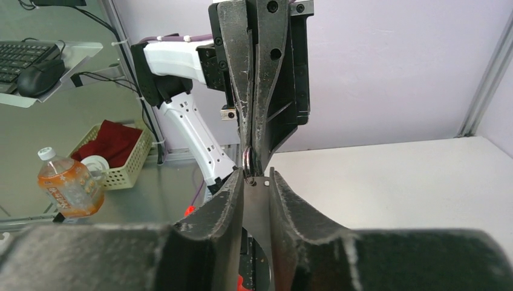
- At what distance from the camera does the bottle at <66, 182> appear?
(1) 24 inches
(2) 16 inches
- 1
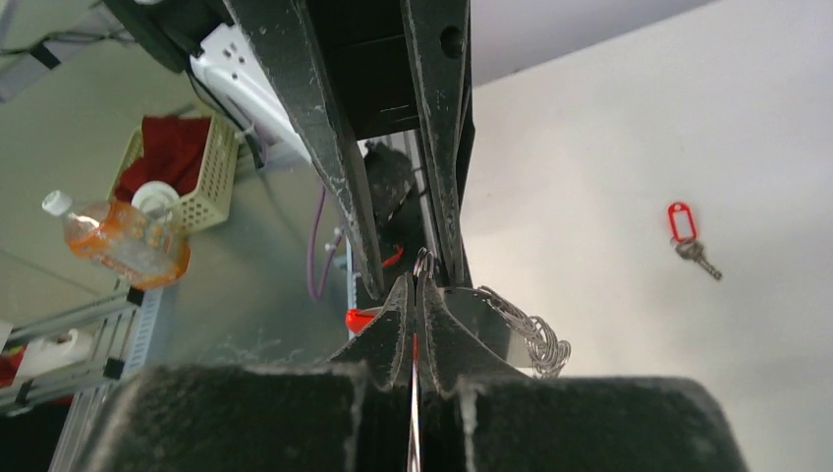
- At what distance from the camera does the bottle at <114, 236> appear?
(1) 23 inches
(2) 16 inches
- 1
